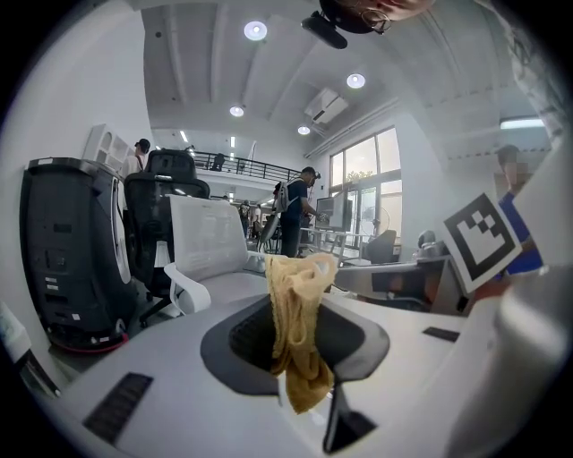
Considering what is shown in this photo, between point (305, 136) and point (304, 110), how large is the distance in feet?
5.793

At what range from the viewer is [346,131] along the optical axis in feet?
14.195

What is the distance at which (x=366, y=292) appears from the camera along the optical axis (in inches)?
4.61

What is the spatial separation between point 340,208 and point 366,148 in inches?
184.22

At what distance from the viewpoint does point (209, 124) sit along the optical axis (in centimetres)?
439.5

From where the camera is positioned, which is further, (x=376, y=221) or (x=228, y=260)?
(x=376, y=221)

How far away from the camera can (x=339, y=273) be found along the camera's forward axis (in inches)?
5.76

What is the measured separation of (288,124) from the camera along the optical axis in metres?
5.389

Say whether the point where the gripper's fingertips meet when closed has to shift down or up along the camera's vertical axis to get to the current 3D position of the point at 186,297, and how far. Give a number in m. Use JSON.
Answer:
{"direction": "down", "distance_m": 0.250}

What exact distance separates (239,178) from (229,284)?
547.3cm

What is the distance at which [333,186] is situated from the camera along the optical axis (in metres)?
5.836

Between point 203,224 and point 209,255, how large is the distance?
0.560ft

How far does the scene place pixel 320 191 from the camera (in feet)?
20.322

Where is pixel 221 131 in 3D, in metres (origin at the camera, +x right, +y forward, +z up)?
(-2.886, 4.749, 4.218)

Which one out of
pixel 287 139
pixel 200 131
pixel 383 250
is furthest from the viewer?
pixel 287 139

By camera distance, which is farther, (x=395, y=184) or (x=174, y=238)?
(x=395, y=184)

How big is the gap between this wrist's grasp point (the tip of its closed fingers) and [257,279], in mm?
732

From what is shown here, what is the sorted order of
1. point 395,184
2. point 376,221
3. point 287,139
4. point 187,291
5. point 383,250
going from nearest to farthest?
point 187,291, point 383,250, point 395,184, point 376,221, point 287,139

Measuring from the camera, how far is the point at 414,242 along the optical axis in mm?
2676

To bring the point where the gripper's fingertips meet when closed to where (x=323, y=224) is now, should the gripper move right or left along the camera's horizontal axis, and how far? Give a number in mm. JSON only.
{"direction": "right", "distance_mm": 485}

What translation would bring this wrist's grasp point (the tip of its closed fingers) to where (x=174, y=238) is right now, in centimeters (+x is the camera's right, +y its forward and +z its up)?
(-49.4, 36.5, 1.2)

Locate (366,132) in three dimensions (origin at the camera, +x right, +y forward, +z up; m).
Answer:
(2.837, 3.927, 3.499)

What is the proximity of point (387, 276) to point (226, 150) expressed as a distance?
751.0 centimetres

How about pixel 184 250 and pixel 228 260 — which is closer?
pixel 184 250

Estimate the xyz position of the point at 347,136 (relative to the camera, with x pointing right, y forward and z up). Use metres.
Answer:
(2.396, 4.619, 3.749)

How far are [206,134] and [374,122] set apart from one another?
6.704 metres

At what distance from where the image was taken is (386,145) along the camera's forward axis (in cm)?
353.3
